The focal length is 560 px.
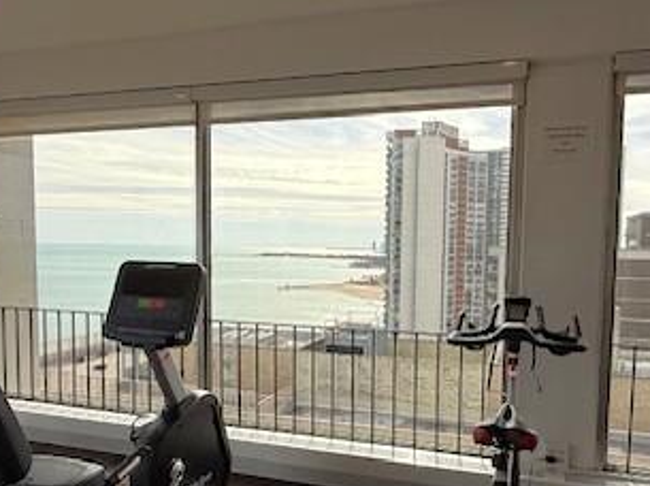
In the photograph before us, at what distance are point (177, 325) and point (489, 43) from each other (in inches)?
76.3

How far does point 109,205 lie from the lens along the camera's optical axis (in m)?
4.09

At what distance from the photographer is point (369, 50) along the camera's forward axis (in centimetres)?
294

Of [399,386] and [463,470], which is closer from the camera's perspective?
[463,470]

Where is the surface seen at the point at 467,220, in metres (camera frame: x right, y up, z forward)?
(0.80, 0.11, 3.06)

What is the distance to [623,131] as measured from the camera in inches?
102

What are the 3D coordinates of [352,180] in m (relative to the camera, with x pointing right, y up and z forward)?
(0.19, 0.36, 3.43)

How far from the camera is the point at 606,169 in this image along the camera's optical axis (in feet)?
8.45

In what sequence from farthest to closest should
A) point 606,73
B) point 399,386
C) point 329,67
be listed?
point 399,386
point 329,67
point 606,73

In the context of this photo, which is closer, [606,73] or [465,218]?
[606,73]

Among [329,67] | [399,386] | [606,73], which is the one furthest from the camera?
[399,386]

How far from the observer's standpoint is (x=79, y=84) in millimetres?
3658

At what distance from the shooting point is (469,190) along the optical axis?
3.05 metres

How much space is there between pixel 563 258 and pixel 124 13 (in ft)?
8.38

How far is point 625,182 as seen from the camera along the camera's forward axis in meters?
2.63

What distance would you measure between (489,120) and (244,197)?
1.51m

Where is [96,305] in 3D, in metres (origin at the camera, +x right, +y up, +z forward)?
(-1.59, -0.47, 4.15)

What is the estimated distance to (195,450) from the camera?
2.55 metres

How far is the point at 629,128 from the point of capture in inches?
103

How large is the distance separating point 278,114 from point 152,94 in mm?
762

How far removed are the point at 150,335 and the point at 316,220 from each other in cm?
143

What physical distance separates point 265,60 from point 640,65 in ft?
6.13

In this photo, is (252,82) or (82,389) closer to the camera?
(252,82)
